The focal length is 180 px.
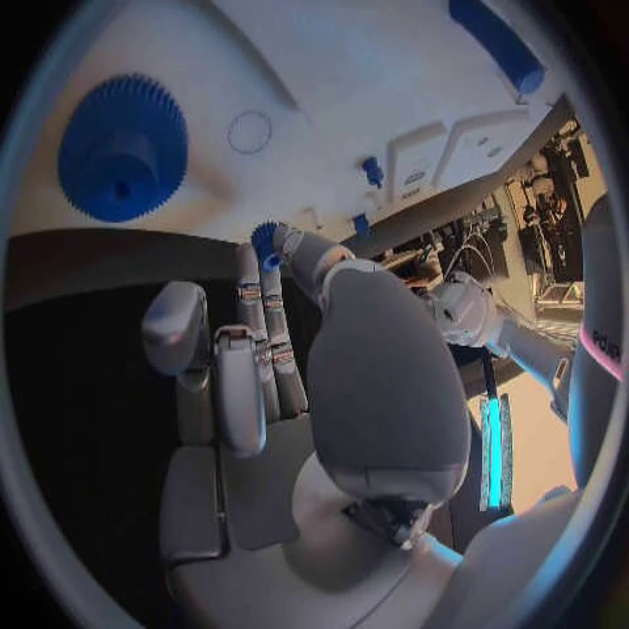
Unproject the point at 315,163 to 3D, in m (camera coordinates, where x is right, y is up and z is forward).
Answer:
(0.004, 0.086, 0.109)

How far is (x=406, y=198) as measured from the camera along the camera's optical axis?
0.647 ft

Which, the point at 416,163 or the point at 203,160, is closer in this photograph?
the point at 203,160

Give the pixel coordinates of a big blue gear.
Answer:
[122,147]

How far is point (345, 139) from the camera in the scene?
0.095m

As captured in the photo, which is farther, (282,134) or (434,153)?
(434,153)

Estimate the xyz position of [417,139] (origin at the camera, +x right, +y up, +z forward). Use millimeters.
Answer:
(85, 109, 97)

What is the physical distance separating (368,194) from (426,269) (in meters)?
1.732

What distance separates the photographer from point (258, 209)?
135mm

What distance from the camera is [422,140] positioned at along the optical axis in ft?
0.318

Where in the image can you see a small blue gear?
(267, 241)

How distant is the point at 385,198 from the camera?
194 millimetres

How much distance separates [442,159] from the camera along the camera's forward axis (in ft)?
0.403

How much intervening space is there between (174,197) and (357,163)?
0.134 m

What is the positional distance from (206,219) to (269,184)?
0.174 feet

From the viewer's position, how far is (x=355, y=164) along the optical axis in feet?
0.403

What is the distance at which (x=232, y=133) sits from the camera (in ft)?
0.215

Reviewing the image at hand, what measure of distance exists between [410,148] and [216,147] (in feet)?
0.455

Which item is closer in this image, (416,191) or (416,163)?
(416,163)
